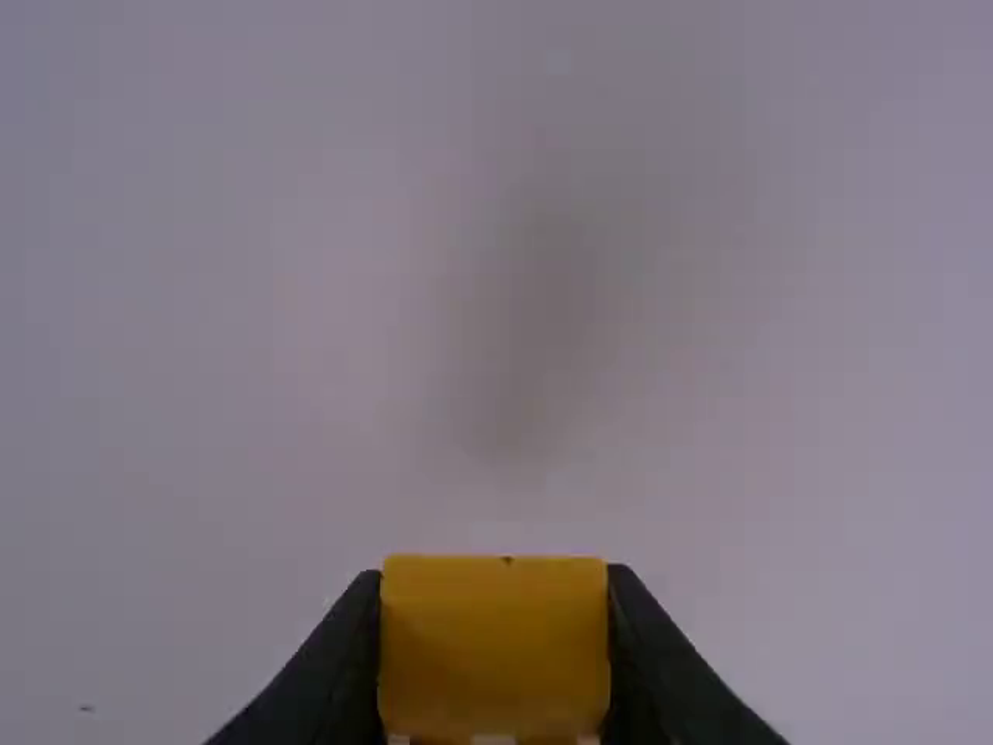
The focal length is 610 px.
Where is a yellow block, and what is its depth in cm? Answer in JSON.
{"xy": [491, 640], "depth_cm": 7.1}
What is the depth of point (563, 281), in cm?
18.6
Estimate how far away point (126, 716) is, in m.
0.225
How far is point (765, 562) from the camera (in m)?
0.206
